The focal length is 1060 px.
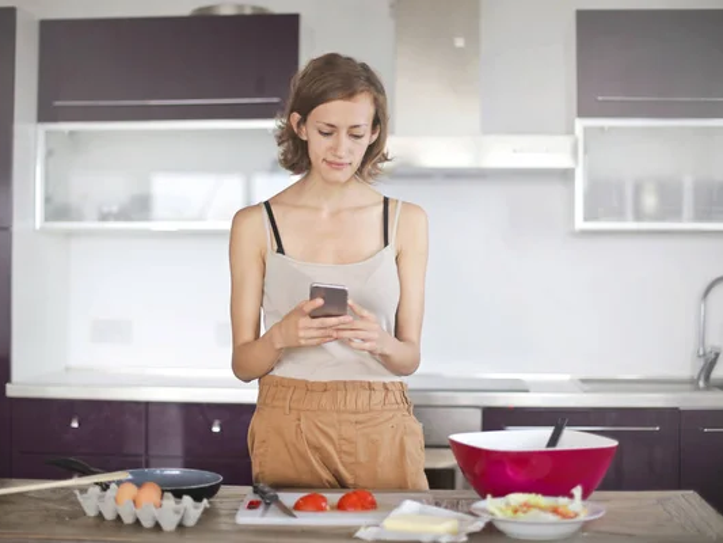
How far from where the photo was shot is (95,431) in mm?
4041

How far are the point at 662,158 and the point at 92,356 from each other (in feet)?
8.46

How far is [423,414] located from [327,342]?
67.5 inches

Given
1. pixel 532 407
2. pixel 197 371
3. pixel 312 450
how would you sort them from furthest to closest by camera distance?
pixel 197 371 → pixel 532 407 → pixel 312 450

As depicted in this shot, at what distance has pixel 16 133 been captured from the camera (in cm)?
416

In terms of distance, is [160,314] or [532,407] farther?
[160,314]

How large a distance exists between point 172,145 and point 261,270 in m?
2.13

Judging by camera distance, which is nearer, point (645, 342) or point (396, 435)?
point (396, 435)

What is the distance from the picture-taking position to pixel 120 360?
4.69 metres

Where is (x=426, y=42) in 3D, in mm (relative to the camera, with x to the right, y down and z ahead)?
(255, -896, 4146)

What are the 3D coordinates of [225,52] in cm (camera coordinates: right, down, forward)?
(-54, -87, 419)

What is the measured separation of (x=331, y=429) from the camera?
7.25ft

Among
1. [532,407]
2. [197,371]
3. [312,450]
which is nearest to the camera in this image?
[312,450]

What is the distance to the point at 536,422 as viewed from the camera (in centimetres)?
388

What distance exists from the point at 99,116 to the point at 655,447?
2.50 metres

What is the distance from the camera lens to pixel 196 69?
13.8ft

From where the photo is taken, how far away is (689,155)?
13.7ft

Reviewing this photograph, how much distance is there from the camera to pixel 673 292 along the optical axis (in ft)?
14.8

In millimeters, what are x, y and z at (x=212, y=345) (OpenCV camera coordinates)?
(-659, 326, 4653)

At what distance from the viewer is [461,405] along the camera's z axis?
12.7 ft

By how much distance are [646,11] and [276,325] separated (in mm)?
2547

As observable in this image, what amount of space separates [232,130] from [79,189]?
0.68 meters
